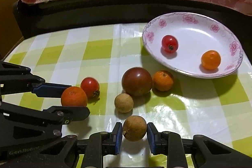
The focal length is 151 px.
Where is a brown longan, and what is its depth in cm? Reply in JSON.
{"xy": [134, 128], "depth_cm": 13.5}
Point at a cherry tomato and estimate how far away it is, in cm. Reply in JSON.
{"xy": [170, 43], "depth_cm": 23.6}
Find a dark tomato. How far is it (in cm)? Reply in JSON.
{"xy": [136, 81], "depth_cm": 19.2}
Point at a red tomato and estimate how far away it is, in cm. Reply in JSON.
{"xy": [89, 87], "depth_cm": 20.6}
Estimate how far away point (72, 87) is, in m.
0.167
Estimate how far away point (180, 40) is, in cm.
27.3
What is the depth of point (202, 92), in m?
0.211
